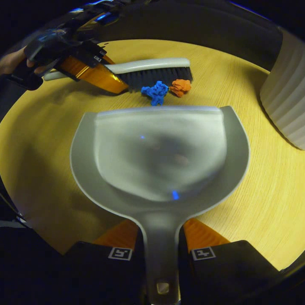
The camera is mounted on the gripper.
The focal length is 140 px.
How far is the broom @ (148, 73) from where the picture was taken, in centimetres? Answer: 18.3 cm
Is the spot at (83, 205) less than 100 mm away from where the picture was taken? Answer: no
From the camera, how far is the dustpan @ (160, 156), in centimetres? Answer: 15.7 cm
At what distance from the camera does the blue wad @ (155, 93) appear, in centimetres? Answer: 18.6 cm
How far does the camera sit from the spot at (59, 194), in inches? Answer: 6.2 in
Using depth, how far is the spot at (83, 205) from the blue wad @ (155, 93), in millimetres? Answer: 206 mm
